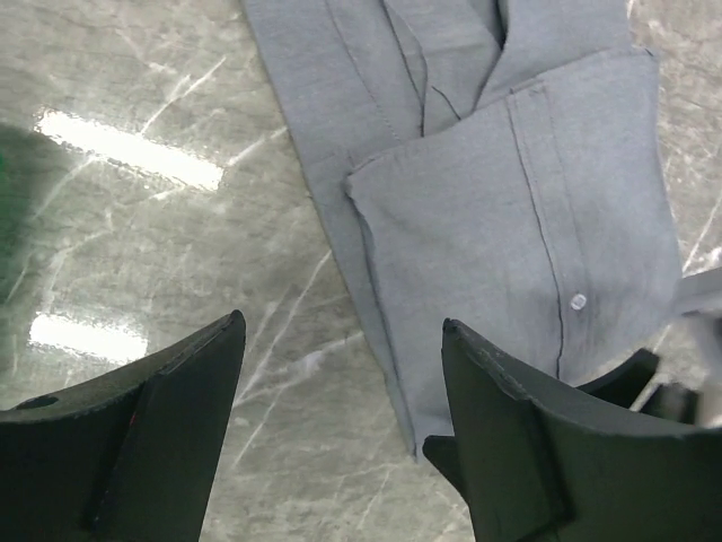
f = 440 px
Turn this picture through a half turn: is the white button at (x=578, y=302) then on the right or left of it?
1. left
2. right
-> 1
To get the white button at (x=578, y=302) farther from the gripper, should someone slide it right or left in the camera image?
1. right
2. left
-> 1
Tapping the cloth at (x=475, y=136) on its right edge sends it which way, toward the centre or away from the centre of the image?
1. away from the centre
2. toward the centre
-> 2
